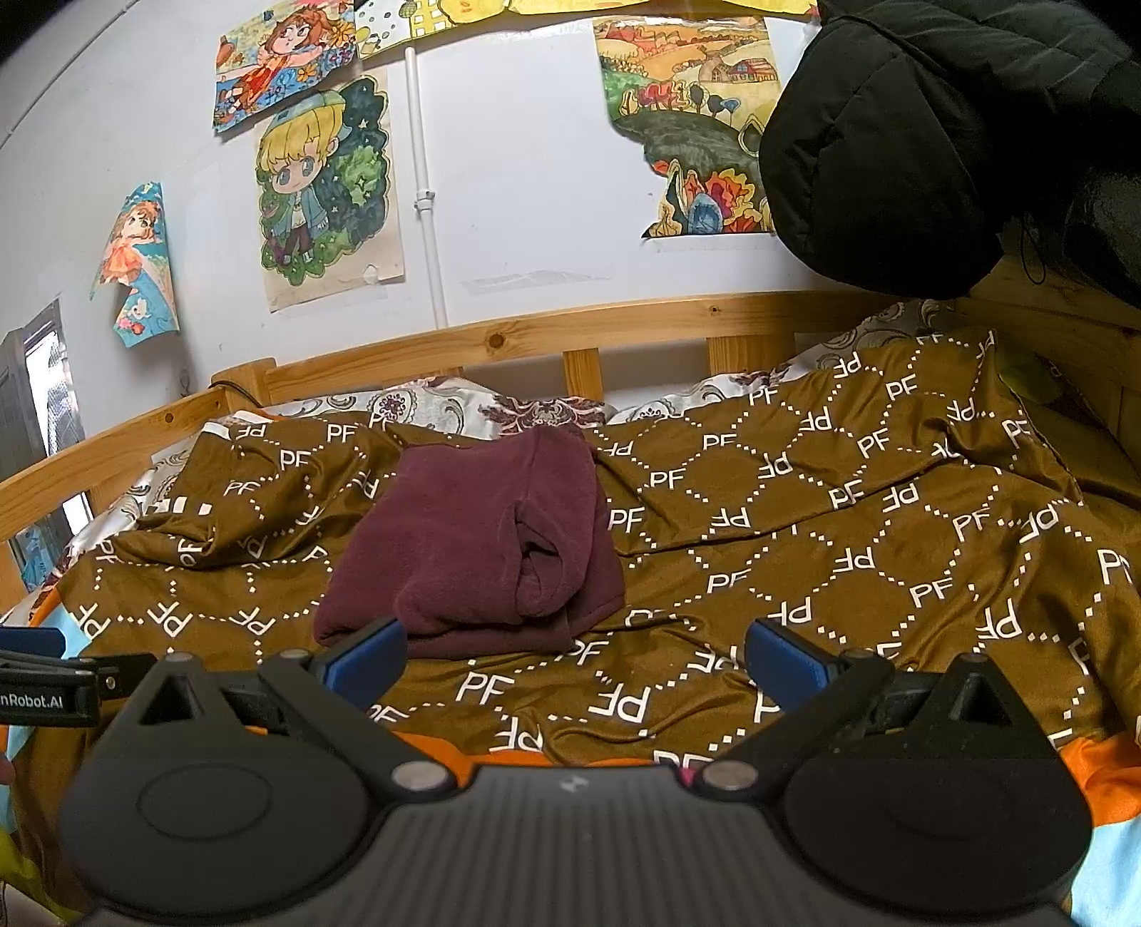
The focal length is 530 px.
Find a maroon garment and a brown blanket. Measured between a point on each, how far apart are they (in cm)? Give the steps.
Maroon garment: at (485, 545), depth ≈ 37.1 cm
Brown blanket: at (885, 503), depth ≈ 37.7 cm
Offset in the image plane ≈ 31.6 cm
Depth offset = 37.7 - 37.1 = 0.6 cm
Distance = √(offset in the image plane² + depth offset²) = √(31.6² + 0.6²) = 31.6 cm
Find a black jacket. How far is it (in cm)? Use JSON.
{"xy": [925, 123], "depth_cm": 28.0}
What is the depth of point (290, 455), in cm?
47.5
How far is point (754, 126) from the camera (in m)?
0.590
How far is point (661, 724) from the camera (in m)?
0.265
